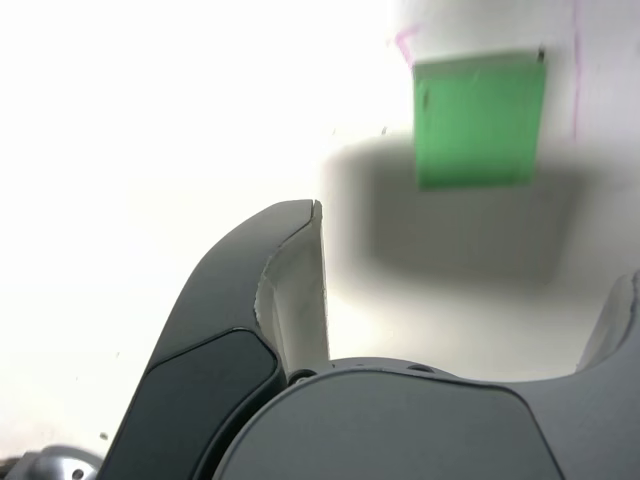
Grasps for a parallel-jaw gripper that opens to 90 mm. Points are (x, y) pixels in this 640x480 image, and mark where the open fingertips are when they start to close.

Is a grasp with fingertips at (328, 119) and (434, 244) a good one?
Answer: No

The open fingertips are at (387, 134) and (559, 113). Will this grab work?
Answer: Yes

